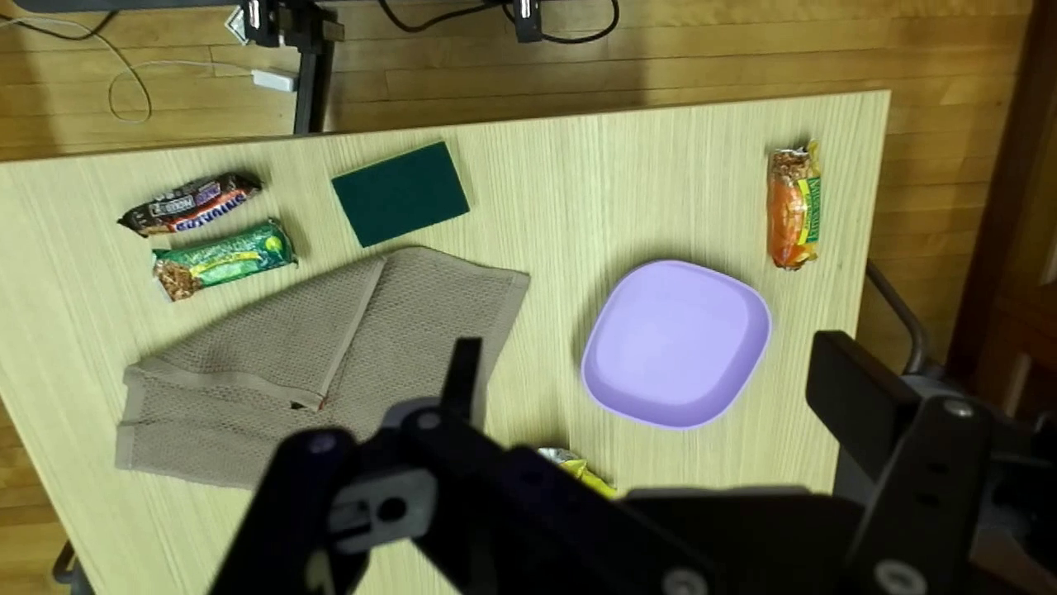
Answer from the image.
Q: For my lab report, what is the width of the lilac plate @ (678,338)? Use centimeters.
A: Something like 17.9 centimeters.
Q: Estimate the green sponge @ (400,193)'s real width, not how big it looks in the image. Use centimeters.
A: Probably around 7.0 centimeters.
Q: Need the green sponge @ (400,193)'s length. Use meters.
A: I make the green sponge @ (400,193) about 0.111 meters.
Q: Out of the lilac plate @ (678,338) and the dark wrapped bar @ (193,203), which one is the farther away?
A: The lilac plate is further away.
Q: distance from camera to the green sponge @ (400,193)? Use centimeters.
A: Maybe 55.6 centimeters.
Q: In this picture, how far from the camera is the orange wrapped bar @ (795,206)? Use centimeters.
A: Around 58.0 centimeters.
